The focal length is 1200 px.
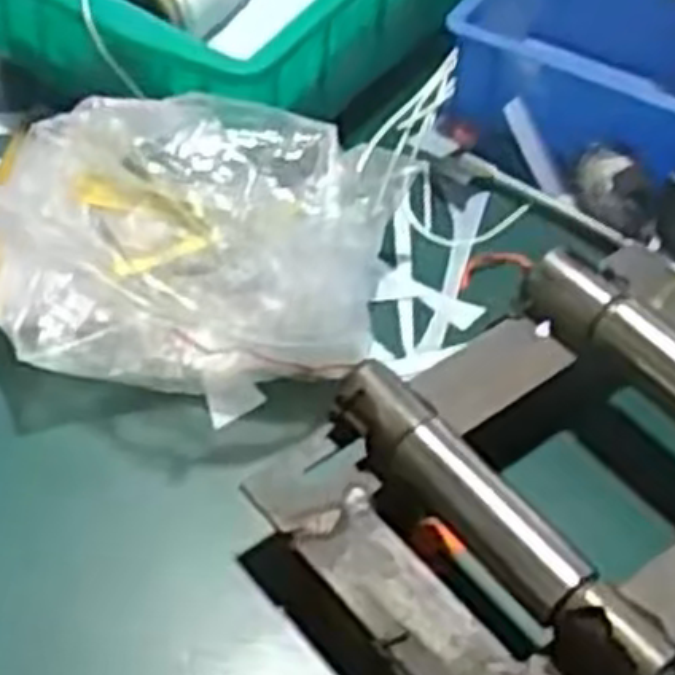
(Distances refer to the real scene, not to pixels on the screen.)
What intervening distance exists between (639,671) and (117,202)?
0.772 ft

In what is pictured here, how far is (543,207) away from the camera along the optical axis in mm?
532

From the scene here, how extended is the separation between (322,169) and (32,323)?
0.419 feet

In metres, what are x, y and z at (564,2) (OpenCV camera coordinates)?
(0.105, -0.155, 0.564)

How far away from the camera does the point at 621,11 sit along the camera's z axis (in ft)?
1.826

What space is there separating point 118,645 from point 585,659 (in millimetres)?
154

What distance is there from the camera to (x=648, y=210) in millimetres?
508

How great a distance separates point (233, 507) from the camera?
1.390 ft

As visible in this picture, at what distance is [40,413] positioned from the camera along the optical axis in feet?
1.482

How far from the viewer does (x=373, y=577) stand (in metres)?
0.380

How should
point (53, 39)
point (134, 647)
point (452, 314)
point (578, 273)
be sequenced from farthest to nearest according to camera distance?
point (53, 39) > point (452, 314) > point (578, 273) > point (134, 647)

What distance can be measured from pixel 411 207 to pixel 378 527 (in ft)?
0.556

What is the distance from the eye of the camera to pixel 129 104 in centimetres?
43.8

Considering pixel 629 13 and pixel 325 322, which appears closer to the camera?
pixel 325 322

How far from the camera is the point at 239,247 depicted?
1.385 feet

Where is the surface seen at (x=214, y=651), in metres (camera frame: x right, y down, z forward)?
(-0.041, 0.104, 0.394)

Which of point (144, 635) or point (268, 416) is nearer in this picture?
point (144, 635)

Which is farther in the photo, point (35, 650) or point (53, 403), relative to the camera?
point (53, 403)

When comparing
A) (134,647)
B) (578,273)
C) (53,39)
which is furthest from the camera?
(53,39)

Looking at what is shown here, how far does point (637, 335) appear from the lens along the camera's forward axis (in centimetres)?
42.7

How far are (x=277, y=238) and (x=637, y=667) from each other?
18.6 centimetres

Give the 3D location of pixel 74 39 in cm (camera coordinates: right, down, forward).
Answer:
(-11.9, -13.5, 54.0)
